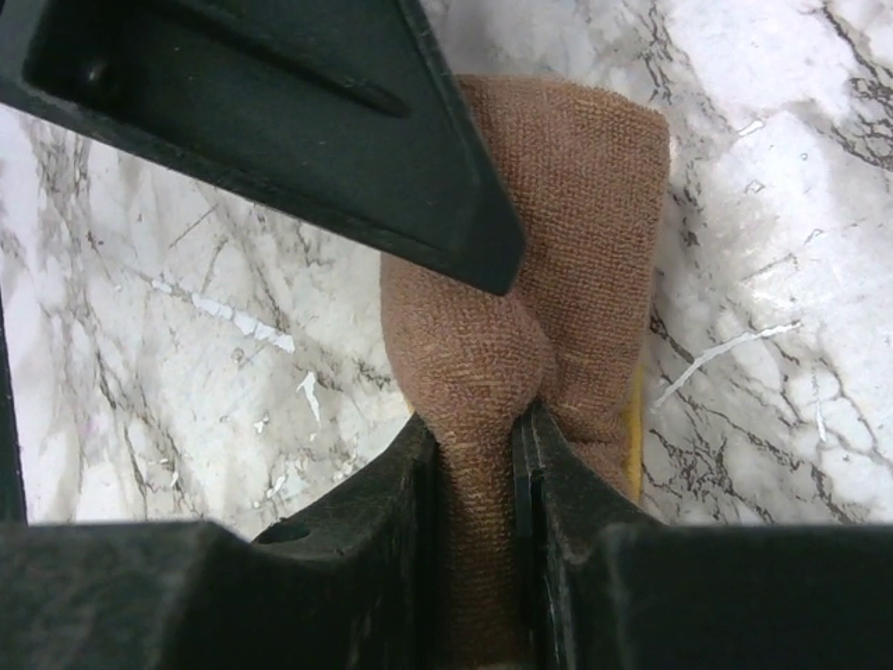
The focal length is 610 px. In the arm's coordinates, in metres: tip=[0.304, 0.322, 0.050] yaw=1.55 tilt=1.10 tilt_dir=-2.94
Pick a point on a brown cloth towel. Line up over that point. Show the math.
Brown cloth towel: at (489, 352)
Where the gripper would land: (484, 413)
Error right in the image ≈ 0.014 m
Error up in the image ≈ 0.009 m
Image right, in the arm's axes = (cos(yaw), sin(yaw)) = (cos(1.55), sin(1.55)) = (0.021, 1.000)
Image up, in the arm's axes = (-sin(yaw), cos(yaw)) = (-1.000, 0.021)
Move = error right × image right + error up × image up = 0.014 × (0.021, 1.000) + 0.009 × (-1.000, 0.021) = (-0.009, 0.014) m
Goal = tip + move = (0.304, 0.322) + (-0.009, 0.014) = (0.295, 0.336) m
Length of the move = √((-0.009)² + 0.014²) = 0.017 m
Already lined up (within 0.02 m)? 0.017 < 0.02, so yes
